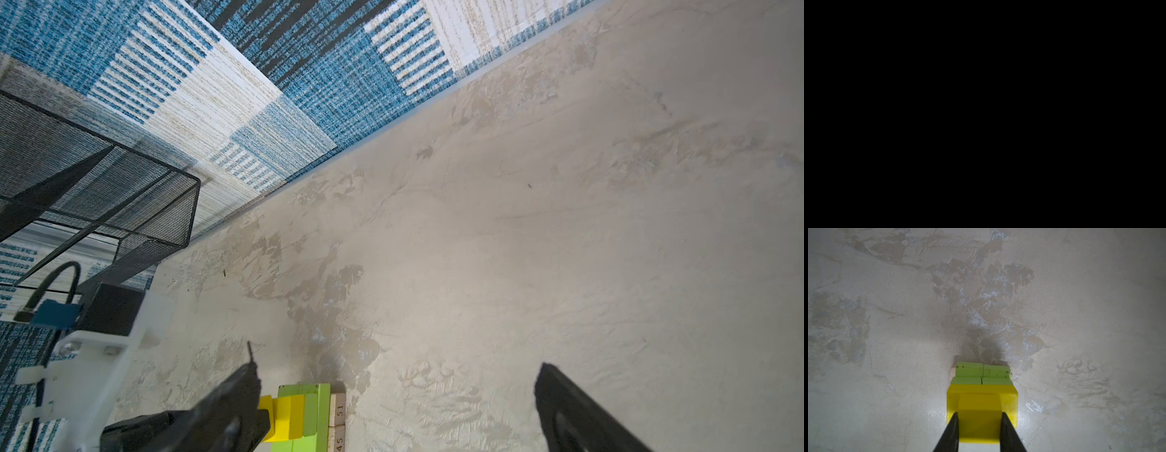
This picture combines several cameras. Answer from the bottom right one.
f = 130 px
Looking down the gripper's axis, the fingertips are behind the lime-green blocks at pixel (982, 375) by 4 centimetres.
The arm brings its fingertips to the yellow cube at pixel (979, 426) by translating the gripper 0 centimetres right, 0 centimetres down and 1 centimetre back.
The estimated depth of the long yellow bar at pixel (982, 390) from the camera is 11 centimetres.
